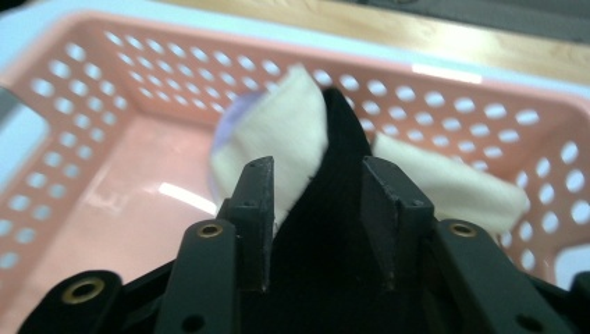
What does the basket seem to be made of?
The basket seems to be made of plastic.
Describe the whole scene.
A pink basket with rows of holes in its sides holds cream, black and lavender fabric items. Two dark gripper jaws reach in from the bottom of the view, with the black fabric between them. Behind the basket are a pale blue surface and a strip of light wood.
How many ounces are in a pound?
There are 16 ounces in a pound.
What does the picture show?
A black gripper is reaching into a pink basket that holds several soft fabric items.
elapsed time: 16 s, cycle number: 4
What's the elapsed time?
The elapsed time is 16 seconds.
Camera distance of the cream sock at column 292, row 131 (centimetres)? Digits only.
16.4
